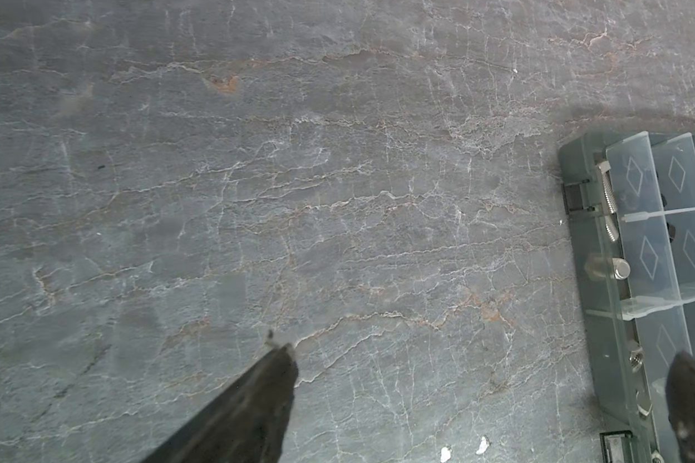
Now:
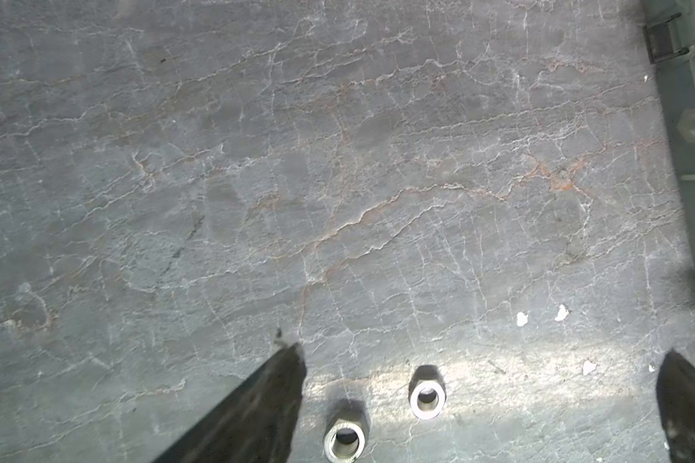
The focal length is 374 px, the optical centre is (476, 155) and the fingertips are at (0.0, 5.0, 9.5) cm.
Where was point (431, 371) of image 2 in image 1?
out of view
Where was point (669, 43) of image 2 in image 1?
[580, 201]
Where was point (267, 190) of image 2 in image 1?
[195, 315]
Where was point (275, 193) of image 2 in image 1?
[203, 319]
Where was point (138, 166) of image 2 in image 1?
[36, 283]
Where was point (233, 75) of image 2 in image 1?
[182, 189]
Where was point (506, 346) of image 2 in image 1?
out of view
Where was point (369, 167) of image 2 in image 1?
[312, 293]
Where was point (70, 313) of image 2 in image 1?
out of view
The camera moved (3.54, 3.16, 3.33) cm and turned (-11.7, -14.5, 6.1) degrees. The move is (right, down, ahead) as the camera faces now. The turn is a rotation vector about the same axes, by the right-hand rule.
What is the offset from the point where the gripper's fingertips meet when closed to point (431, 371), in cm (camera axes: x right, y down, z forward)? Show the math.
Match in image 1: out of view, so can't triangulate
Depth ≈ 24.4 cm
Right of the camera ≈ -3.0 cm
Down from the camera ≈ 13.2 cm
From the fingertips = (right, down, depth) - fingertips = (-3.0, 13.2, 24.4) - (0.0, 5.0, 9.5) = (-3.0, 8.2, 14.9) cm
If I closed now, would that point be between the fingertips? no
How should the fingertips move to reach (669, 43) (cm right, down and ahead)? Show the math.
Match in image 1: (580, 201)
Lens distortion: small, but non-square pixels can throw off triangulation
Depth ≈ 25.7 cm
Right of the camera ≈ 13.3 cm
Down from the camera ≈ -7.2 cm
From the fingertips = (right, down, depth) - fingertips = (13.3, -7.2, 25.7) - (0.0, 5.0, 9.5) = (13.3, -12.2, 16.2) cm
If I closed now, would that point be between the fingertips? no
